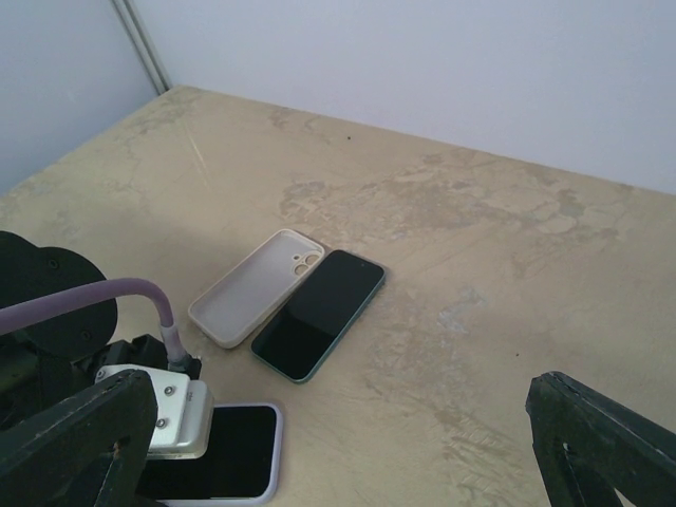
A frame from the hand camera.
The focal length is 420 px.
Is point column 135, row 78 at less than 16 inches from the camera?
no

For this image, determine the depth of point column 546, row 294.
15.4 inches

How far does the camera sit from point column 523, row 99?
18.9 inches

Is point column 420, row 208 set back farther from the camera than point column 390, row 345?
yes

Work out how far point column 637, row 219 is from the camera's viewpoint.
17.2 inches

